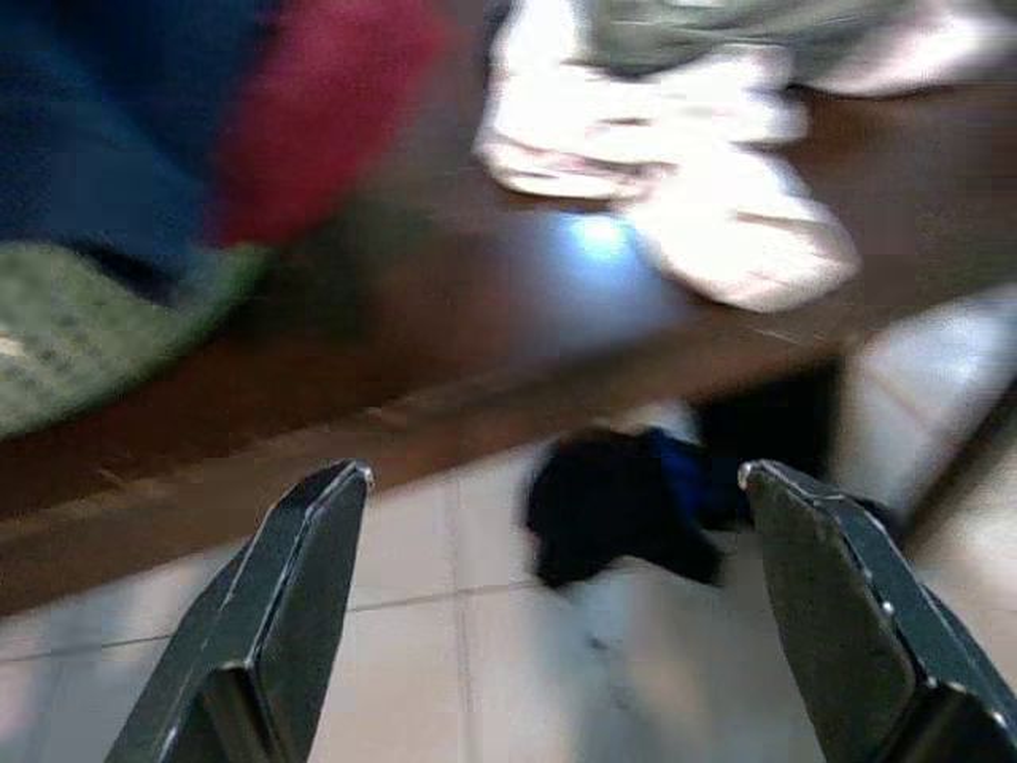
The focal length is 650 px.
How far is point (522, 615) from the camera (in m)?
0.92
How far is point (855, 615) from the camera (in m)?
0.08
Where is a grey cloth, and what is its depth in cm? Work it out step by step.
Location: (638, 35)
Edges: (588, 40), (858, 40)
Span in pixels = 858 − 588 = 270 px
Real span ≈ 11.1 cm
Depth = focal length × real span ÷ span in pixels = 650 × 11.1 ÷ 270 = 26.7 cm
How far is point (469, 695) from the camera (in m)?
0.86
